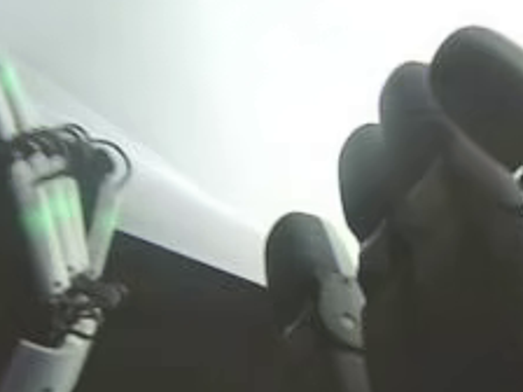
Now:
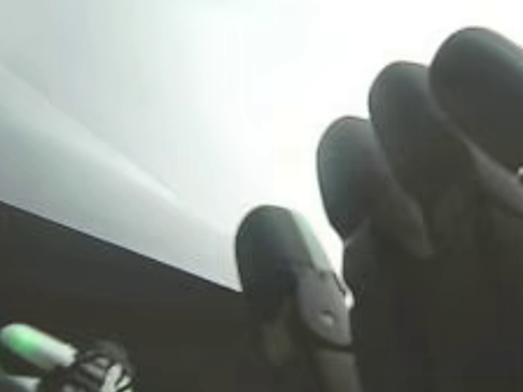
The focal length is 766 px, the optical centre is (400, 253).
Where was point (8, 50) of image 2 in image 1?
[25, 42]
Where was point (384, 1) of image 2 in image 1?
out of view
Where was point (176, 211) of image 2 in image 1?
[195, 204]
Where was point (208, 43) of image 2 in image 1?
[226, 35]
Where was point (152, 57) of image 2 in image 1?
[170, 49]
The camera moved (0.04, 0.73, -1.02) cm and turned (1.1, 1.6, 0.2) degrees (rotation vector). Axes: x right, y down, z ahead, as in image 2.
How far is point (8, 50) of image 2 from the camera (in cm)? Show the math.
In image 1: (25, 42)
Lens distortion: small
Corrected for the turn = (25, 42) rotated by (-1.1, -1.6, -0.2) degrees = (-1, 56)
Disparity in x = -1 - 8 = -9 px, too small to triangulate
Estimated depth ≈ 48.4 cm
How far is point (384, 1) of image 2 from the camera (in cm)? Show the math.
In image 1: out of view, so can't triangulate
Estimated depth ≈ 41.3 cm
